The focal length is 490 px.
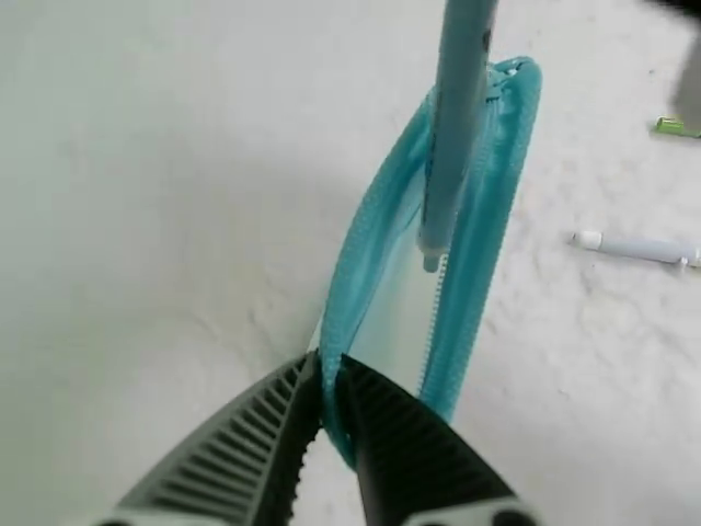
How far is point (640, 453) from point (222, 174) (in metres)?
0.32

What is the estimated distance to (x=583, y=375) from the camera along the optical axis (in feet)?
0.96

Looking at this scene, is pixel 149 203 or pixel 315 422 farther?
pixel 149 203

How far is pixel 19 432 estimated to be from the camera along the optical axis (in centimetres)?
32.8

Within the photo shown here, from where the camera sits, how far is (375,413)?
0.375 ft

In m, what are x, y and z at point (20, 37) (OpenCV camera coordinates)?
(-0.278, -0.191, 0.413)

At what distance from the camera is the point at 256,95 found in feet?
1.22

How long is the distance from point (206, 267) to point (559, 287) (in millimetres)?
231

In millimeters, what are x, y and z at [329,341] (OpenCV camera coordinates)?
(-6, 21, 139)

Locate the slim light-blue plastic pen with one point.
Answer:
(456, 111)

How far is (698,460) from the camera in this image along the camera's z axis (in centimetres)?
27.2

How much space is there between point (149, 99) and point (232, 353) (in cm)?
20.9

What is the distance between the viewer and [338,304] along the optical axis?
141mm

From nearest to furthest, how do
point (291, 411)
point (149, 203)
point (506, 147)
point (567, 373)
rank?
point (291, 411) → point (506, 147) → point (567, 373) → point (149, 203)

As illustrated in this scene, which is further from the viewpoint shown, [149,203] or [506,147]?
[149,203]

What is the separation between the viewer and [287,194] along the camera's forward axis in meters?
0.35

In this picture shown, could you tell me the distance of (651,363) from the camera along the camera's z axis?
288 mm

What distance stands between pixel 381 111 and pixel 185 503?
31.2 cm
